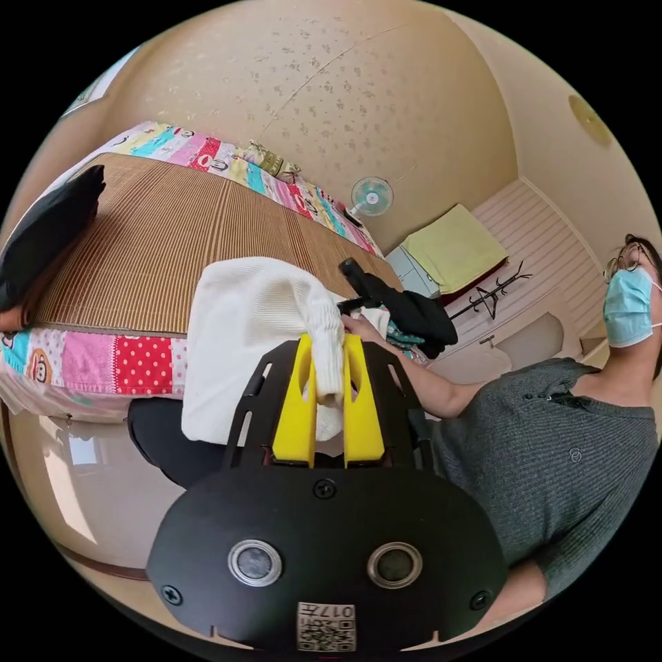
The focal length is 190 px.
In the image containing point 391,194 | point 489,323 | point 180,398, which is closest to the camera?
point 180,398

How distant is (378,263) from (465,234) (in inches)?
67.55

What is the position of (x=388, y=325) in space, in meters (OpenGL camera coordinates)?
(0.244, 0.057, -0.854)

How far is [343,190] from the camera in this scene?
1708 mm

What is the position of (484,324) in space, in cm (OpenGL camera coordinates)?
(199.1, 18.6, -212.2)

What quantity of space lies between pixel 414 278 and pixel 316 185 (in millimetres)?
1671

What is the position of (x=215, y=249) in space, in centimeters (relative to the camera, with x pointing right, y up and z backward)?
(-36.7, 27.2, -49.5)

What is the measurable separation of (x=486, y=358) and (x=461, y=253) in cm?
141.0

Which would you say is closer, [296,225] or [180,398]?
[180,398]

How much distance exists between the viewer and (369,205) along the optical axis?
1626mm

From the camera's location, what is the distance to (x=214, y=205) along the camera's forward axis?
567mm

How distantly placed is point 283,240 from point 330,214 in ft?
2.997

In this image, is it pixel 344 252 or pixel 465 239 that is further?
pixel 465 239

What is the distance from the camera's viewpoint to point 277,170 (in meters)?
1.140

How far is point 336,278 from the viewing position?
902mm

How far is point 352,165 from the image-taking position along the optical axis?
1.451 meters

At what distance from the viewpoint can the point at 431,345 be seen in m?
1.053

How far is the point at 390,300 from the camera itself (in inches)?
35.64

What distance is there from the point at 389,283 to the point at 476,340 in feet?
5.823

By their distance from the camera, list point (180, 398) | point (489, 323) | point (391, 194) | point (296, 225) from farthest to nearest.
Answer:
point (489, 323), point (391, 194), point (296, 225), point (180, 398)

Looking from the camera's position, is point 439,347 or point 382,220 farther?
point 382,220

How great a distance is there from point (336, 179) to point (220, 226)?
1.641 meters

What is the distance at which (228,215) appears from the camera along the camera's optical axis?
59.8 centimetres
